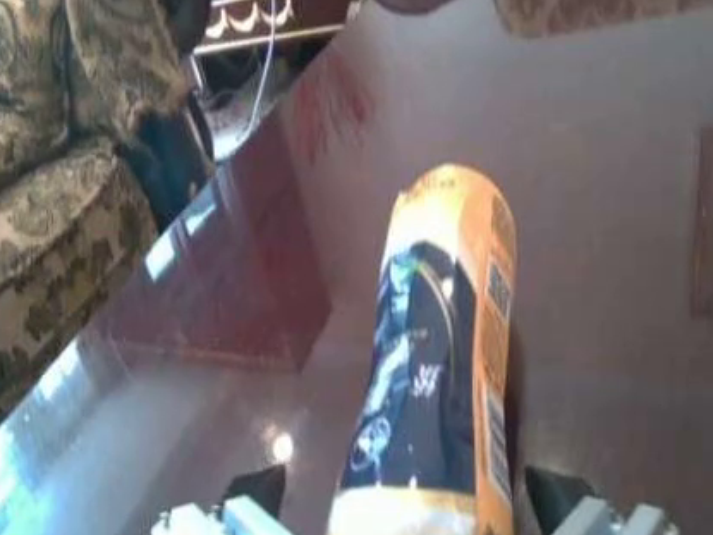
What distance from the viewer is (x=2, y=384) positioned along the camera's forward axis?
0.69 metres

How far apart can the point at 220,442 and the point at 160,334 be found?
0.361 feet

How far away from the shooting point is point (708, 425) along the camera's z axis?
0.22 metres

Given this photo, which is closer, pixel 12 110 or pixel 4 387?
pixel 4 387

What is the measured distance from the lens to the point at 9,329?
700 millimetres

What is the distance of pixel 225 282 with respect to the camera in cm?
40.2

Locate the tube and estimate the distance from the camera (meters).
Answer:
(438, 344), 0.201 meters

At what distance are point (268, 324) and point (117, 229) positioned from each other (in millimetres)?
568

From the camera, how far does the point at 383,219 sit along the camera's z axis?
0.40 m

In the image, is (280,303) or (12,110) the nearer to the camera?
(280,303)

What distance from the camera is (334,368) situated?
1.009ft

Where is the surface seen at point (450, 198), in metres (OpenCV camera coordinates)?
(0.044, -0.024, 0.255)

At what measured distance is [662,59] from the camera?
44.2 cm

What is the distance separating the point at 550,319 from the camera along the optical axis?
28.5 cm

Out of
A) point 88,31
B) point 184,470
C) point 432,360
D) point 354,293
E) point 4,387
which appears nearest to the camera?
point 432,360

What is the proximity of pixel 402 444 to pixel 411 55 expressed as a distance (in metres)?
0.48

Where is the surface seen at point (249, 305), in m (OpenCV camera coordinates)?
(-0.071, 0.019, 0.373)

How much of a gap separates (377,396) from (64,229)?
69.5 centimetres
